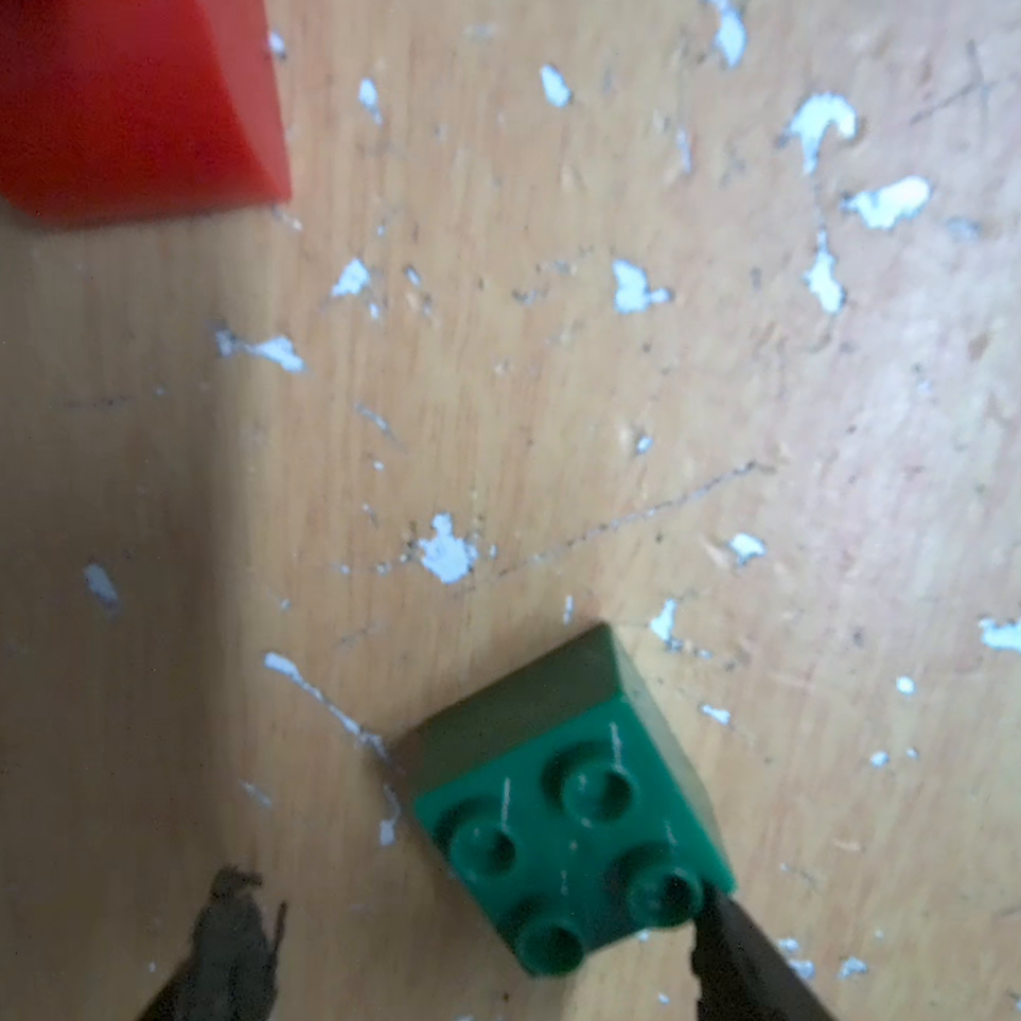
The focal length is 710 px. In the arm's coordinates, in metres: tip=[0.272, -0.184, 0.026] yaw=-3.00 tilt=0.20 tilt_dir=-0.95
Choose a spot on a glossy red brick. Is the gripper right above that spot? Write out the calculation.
Glossy red brick: at (85, 75)
Where the gripper would land: (468, 915)
Gap right in the picture ≈ -0.036 m
Gap up in the picture ≈ 0.096 m
Picture right, in the arm's axes = (cos(yaw), sin(yaw)) = (cos(-3.00), sin(-3.00)) = (-0.990, -0.141)
Picture up, in the arm's axes = (-sin(yaw), cos(yaw)) = (0.141, -0.990)
Move = gap right · picture right + gap up · picture up = -0.036 · (-0.990, -0.141) + 0.096 · (0.141, -0.990) = (0.049, -0.090) m
Goal = tip + move = (0.272, -0.184) + (0.049, -0.090) = (0.321, -0.274) m
Distance to move = √(0.049² + (-0.090)²) = 0.102 m
Lined up (within 0.02 m)? 0.102 ≥ 0.02, so no
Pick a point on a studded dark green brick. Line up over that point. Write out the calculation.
Studded dark green brick: at (567, 833)
Where the gripper would land: (468, 915)
Gap right in the picture ≈ 0.013 m
Gap up in the picture ≈ 0.014 m
Picture right, in the arm's axes = (cos(yaw), sin(yaw)) = (cos(-3.00), sin(-3.00)) = (-0.990, -0.141)
Picture up, in the arm's axes = (-sin(yaw), cos(yaw)) = (0.141, -0.990)
Move = gap right · picture right + gap up · picture up = 0.013 · (-0.990, -0.141) + 0.014 · (0.141, -0.990) = (-0.011, -0.016) m
Goal = tip + move = (0.272, -0.184) + (-0.011, -0.016) = (0.261, -0.200) m
Distance to move = √((-0.011)² + (-0.016)²) = 0.019 m
Lined up before the move (within 0.02 m)? 0.019 < 0.02, so yes
